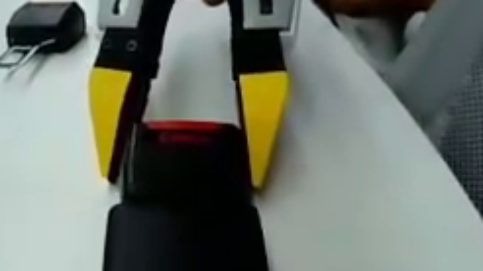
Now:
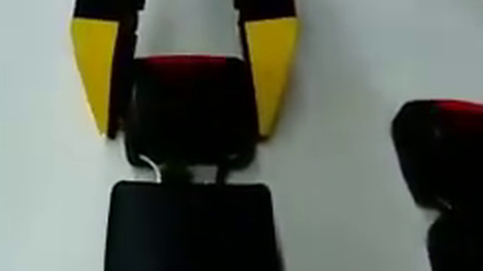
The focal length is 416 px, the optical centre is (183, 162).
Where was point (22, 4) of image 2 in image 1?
out of view
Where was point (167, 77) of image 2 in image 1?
moved
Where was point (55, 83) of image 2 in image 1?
out of view
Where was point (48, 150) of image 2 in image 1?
out of view
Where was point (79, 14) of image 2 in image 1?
moved
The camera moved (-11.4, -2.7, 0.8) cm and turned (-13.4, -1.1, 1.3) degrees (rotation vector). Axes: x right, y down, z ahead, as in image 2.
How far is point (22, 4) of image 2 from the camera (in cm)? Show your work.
Same point in image 1: out of view, so can't triangulate
Depth: about 24.0 cm
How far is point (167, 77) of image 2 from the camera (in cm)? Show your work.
Same point in image 1: it moved, so can't triangulate
Depth: about 16.1 cm
